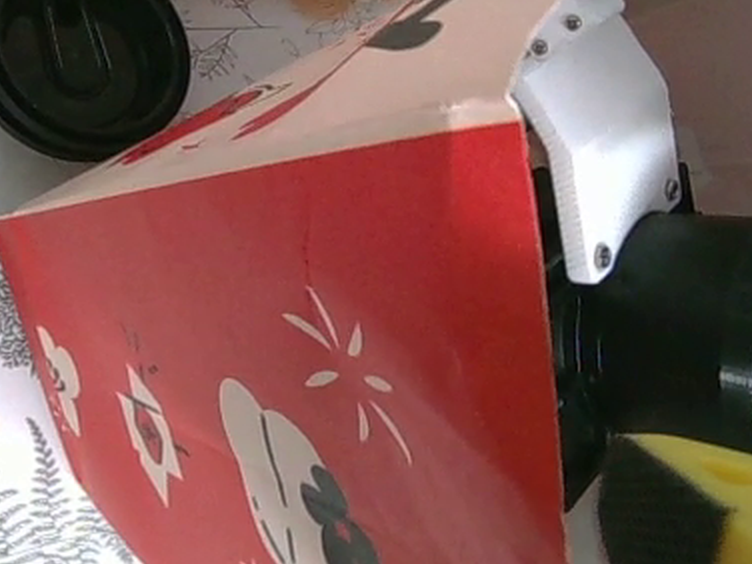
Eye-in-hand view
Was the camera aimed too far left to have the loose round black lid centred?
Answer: No
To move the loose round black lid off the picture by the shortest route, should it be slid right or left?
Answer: Left
